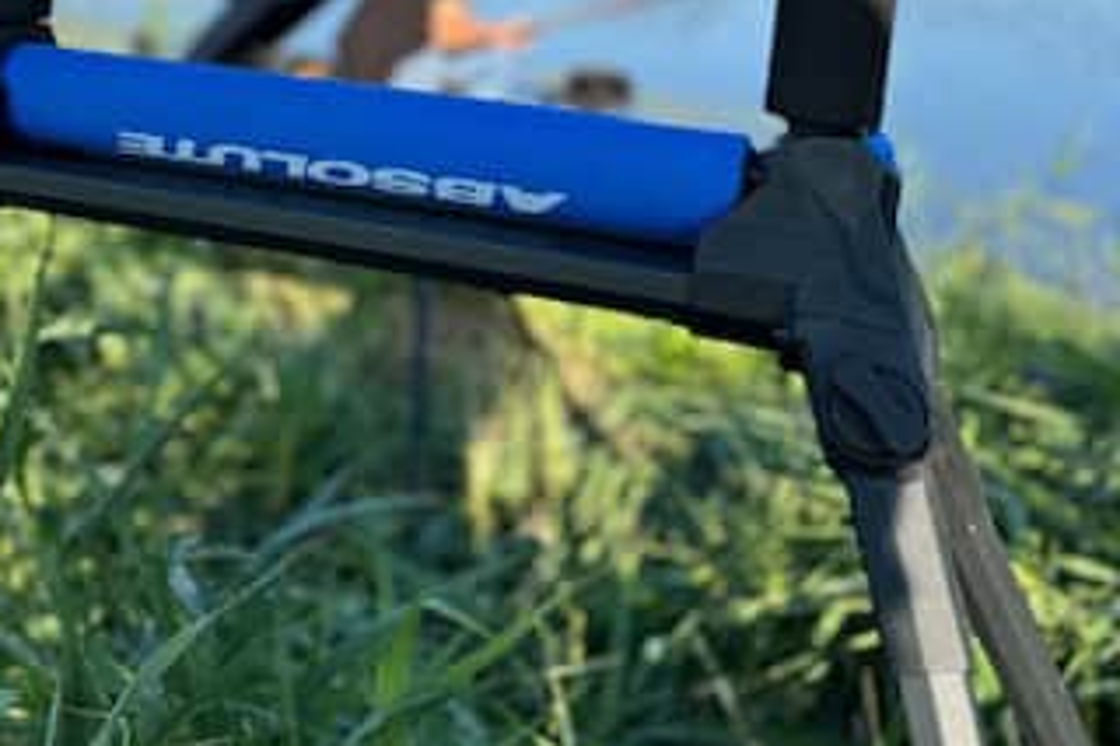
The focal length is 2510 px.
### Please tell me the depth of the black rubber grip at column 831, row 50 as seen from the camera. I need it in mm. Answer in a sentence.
The camera is separated from the black rubber grip at column 831, row 50 by 743 mm.

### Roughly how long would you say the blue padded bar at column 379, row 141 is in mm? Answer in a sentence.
Along its longest axis, the blue padded bar at column 379, row 141 measures 226 mm.

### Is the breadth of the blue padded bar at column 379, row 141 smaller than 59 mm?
Yes.

